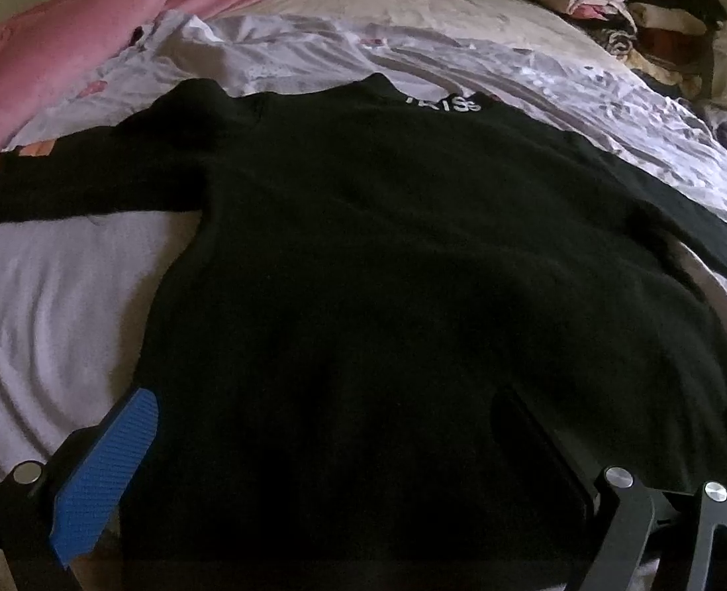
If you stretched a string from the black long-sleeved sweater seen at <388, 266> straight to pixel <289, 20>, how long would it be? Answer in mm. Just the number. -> 638
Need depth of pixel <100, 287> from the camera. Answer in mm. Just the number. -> 221
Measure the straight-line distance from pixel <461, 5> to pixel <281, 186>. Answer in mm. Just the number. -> 1197
